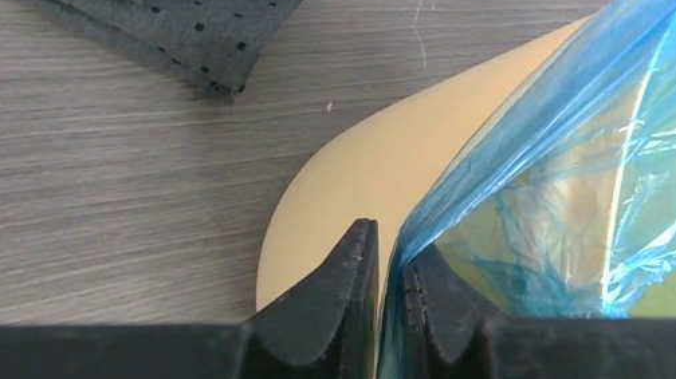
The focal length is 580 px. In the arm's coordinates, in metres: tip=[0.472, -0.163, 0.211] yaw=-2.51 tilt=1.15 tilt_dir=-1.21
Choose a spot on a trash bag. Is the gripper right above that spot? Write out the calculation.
Trash bag: pixel (606, 169)
Going straight down, the gripper lands at: (385, 232)
Offset right in the picture ≈ 0.019 m
Offset up in the picture ≈ 0.009 m
Picture right, in the arm's axes = (cos(yaw), sin(yaw)) = (cos(-2.51), sin(-2.51)) = (-0.807, -0.590)
Picture up, in the arm's axes = (-sin(yaw), cos(yaw)) = (0.590, -0.807)
Move = offset right × picture right + offset up × picture up = 0.019 × (-0.807, -0.590) + 0.009 × (0.590, -0.807) = (-0.010, -0.018) m
Target = tip + move = (0.472, -0.163) + (-0.010, -0.018) = (0.462, -0.181) m
Distance to move = √((-0.010)² + (-0.018)²) = 0.021 m
Lined up (within 0.02 m)? 0.021 ≥ 0.02, so no
